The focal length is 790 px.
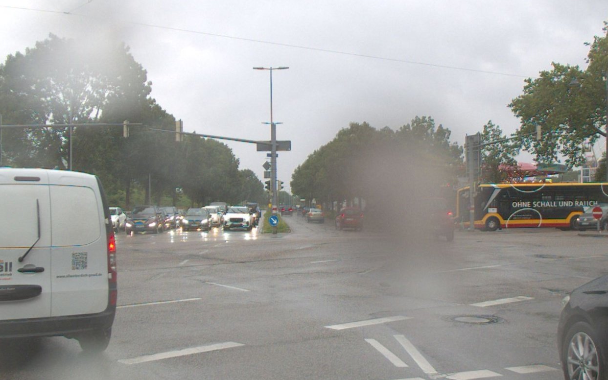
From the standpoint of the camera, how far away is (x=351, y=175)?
74.0m

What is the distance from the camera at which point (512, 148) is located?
66.0 metres

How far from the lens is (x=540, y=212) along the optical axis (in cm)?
5632

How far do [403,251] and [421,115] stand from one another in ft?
190

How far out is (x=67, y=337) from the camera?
22.4 feet

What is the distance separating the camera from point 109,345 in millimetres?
7152

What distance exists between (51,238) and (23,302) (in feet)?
1.87

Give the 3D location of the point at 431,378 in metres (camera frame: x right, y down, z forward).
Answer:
(1.12, 1.59, 7.01)

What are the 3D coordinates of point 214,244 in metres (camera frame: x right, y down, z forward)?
(-2.75, 1.59, 24.13)

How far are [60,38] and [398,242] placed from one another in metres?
38.5

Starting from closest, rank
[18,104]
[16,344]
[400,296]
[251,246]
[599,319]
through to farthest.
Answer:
[599,319]
[16,344]
[400,296]
[251,246]
[18,104]

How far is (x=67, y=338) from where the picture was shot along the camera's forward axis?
6848 mm

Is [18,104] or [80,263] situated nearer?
[80,263]

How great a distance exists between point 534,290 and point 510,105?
59685 mm

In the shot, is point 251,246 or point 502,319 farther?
point 251,246

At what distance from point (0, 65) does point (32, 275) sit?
52.6 m

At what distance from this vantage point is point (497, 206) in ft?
184

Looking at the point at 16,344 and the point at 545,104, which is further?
the point at 545,104

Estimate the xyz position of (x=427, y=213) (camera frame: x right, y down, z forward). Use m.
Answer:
(4.18, 0.76, 26.91)

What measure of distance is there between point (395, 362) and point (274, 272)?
8.68 meters

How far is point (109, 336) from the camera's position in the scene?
23.5ft

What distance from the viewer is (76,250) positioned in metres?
7.00

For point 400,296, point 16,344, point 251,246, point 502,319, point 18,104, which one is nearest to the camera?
point 16,344
